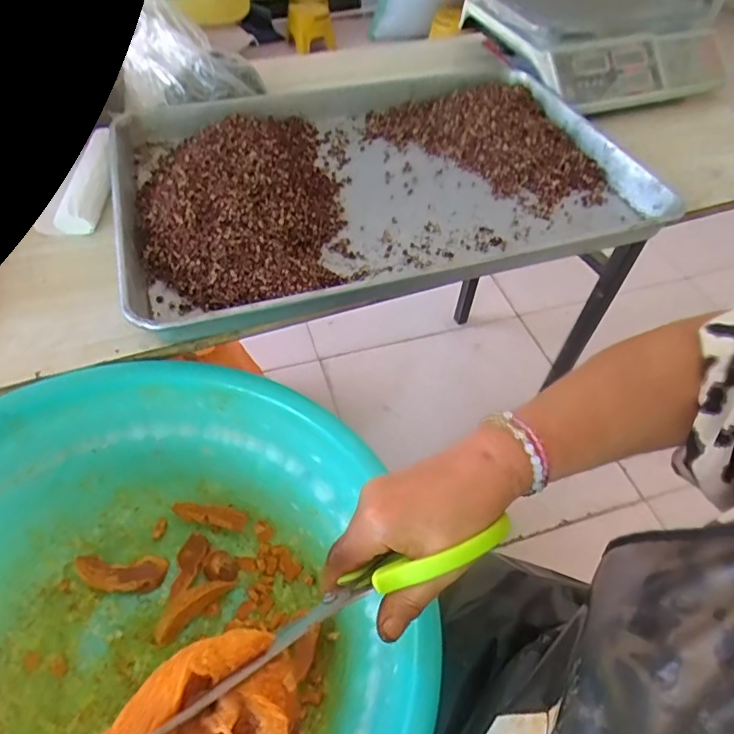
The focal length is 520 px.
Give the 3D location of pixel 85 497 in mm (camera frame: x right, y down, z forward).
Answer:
(-283, 131, 525)

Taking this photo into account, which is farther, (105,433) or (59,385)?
(105,433)

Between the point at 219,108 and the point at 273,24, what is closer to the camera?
the point at 219,108

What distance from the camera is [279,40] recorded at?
2.392 metres

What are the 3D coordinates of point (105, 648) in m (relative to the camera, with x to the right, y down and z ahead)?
(-0.239, 0.257, 0.476)

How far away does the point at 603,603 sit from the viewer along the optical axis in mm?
302

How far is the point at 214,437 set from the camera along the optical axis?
1.731ft

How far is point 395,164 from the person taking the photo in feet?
2.264

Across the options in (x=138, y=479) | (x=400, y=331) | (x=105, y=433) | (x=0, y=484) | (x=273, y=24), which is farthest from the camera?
(x=273, y=24)

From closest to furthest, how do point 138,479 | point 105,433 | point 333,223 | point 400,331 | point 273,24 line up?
point 105,433 < point 138,479 < point 333,223 < point 400,331 < point 273,24

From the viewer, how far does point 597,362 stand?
372mm

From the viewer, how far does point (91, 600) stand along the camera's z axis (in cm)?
49.9

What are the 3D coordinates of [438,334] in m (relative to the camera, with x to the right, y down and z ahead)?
(0.202, -0.092, 1.473)

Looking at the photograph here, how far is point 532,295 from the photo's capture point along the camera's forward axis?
1533 mm

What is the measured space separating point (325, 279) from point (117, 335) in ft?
0.678

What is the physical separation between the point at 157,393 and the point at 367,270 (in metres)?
0.245

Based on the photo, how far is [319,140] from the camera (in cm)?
71.1

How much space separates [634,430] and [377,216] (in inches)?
15.20

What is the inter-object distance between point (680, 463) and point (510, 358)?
45.32 inches

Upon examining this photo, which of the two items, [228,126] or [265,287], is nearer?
[265,287]

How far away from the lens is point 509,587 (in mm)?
496

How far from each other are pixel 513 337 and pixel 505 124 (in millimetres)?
906

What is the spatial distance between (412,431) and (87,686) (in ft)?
3.082
